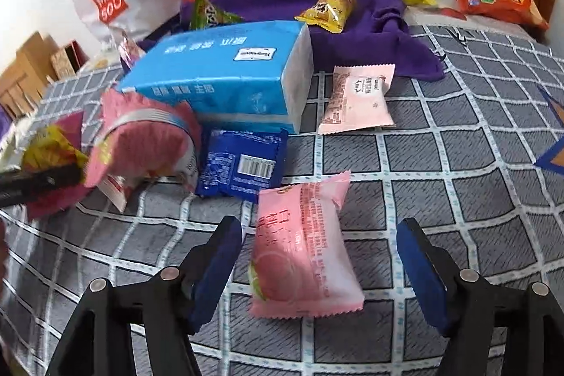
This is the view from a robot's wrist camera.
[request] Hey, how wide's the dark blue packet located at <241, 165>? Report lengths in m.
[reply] Somewhere near 0.052 m.
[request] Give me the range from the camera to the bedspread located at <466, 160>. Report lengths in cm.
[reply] Somewhere near 16.3 cm.
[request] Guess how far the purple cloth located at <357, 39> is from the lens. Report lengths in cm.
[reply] 21.4 cm or so.
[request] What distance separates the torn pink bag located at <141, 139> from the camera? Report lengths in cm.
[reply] Estimated at 12.7 cm.
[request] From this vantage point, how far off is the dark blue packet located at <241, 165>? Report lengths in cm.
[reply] 16.1 cm.
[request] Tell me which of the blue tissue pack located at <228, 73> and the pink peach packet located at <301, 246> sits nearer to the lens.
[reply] The pink peach packet is closest.
